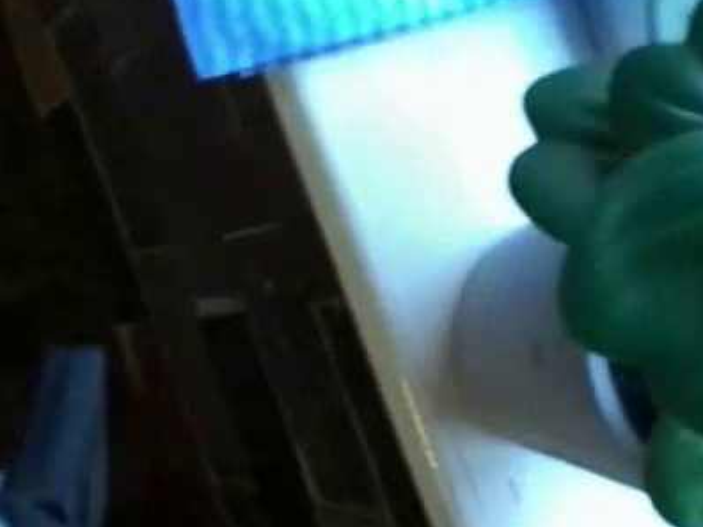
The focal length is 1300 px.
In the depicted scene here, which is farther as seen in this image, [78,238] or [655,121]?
[78,238]

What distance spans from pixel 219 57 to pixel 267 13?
1.6 cm

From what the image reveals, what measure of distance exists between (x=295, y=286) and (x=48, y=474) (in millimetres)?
279

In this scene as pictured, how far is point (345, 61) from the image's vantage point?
1.083ft

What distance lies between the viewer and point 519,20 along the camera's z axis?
0.354 m

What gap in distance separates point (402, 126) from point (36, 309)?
27.9 cm

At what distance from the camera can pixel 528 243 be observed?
0.333 m

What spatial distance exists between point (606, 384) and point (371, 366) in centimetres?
6.9

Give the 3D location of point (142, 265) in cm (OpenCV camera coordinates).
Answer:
(-8.6, 0.1, 52.7)

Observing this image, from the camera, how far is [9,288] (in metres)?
0.559

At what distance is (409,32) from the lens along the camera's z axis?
33.8cm

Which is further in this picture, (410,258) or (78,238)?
(78,238)

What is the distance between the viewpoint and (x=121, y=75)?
1.568 ft

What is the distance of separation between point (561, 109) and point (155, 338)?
304 mm

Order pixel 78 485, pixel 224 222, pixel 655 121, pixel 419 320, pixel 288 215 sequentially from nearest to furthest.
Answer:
pixel 78 485, pixel 655 121, pixel 419 320, pixel 288 215, pixel 224 222

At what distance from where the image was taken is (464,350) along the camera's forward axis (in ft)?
1.092

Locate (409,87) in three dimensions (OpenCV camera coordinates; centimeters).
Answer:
(1.4, -4.5, 33.8)

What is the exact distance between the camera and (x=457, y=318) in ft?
1.105

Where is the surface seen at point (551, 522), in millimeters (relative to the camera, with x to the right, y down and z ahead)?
(51, 67, 344)

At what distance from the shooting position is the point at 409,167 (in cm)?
33.6

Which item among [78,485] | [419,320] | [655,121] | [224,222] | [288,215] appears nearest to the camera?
[78,485]

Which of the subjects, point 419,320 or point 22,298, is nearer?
point 419,320

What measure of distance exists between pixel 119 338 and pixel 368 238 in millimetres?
272
